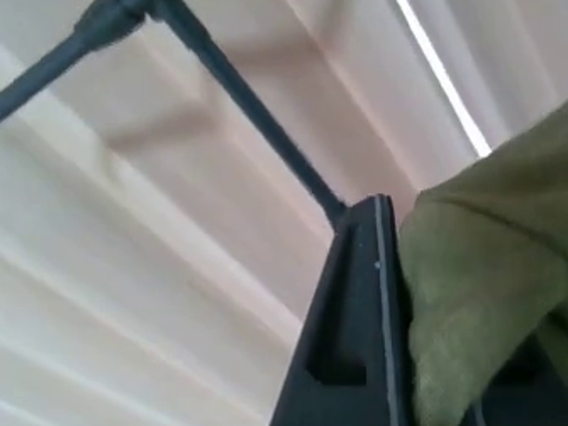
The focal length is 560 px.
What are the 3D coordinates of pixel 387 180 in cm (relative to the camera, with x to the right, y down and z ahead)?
(15.7, -5.0, 83.0)

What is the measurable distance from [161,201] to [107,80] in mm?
169

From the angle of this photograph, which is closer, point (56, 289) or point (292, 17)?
point (292, 17)

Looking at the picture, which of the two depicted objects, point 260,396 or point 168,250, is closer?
point 168,250

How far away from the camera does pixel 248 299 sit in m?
0.933

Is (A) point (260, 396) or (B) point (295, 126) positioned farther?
(A) point (260, 396)

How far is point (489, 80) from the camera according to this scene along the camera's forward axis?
66.7 centimetres

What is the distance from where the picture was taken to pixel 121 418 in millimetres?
1141

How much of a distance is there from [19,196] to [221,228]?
0.865ft

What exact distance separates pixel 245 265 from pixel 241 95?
0.395m

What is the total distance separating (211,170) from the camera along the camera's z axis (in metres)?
0.787

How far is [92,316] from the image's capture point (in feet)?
3.097

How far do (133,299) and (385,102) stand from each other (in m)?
0.510

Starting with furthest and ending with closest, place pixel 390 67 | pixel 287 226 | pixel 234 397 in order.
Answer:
pixel 234 397 → pixel 287 226 → pixel 390 67

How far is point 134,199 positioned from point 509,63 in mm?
529

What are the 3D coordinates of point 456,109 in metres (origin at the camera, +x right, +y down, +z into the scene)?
(0.222, -0.134, 0.695)

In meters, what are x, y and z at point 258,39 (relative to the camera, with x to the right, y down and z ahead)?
(-0.027, -0.204, 0.674)

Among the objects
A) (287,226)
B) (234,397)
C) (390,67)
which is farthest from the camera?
(234,397)

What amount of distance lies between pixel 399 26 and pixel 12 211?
56.3 cm

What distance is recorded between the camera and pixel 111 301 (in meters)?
0.923

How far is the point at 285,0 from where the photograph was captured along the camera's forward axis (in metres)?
0.673

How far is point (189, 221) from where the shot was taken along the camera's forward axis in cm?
80.2

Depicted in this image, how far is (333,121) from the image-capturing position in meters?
0.757
